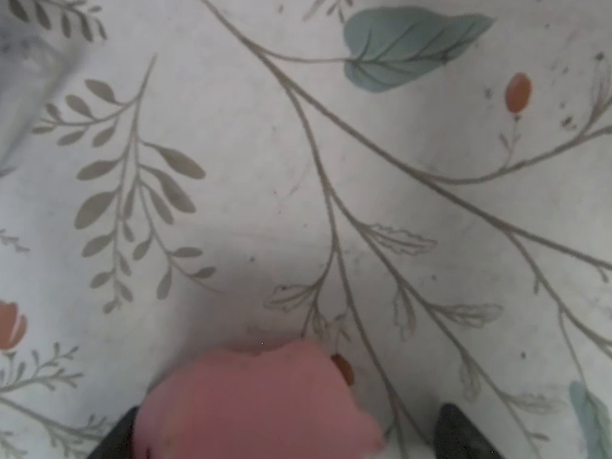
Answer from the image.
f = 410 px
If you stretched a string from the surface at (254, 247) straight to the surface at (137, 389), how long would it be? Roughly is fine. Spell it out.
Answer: four centimetres
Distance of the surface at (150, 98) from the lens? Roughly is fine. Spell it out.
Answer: nine centimetres
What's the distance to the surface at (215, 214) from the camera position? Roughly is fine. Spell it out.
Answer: nine centimetres
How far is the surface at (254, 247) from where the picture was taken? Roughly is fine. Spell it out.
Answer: nine centimetres
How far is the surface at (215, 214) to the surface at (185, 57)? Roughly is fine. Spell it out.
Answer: three centimetres
